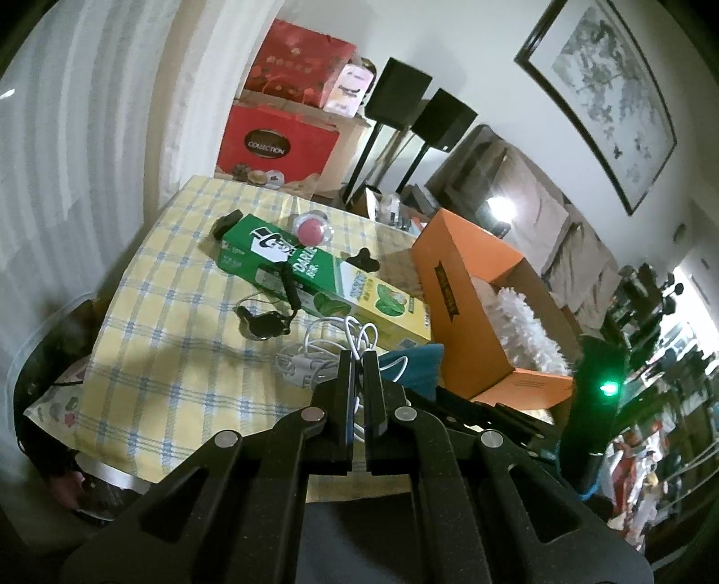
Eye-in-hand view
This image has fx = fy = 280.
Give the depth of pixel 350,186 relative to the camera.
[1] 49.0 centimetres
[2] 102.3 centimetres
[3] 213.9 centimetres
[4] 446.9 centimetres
2
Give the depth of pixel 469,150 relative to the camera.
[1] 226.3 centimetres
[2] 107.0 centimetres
2
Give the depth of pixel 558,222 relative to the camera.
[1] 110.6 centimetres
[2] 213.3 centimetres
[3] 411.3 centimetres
1
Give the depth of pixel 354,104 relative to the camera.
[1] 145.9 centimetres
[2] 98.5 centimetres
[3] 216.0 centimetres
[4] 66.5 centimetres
4
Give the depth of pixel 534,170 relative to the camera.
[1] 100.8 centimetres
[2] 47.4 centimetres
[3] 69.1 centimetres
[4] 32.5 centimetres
1
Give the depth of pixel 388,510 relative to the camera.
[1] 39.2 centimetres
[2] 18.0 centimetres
2
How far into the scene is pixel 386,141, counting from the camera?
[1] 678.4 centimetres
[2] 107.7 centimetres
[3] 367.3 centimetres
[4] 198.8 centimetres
2
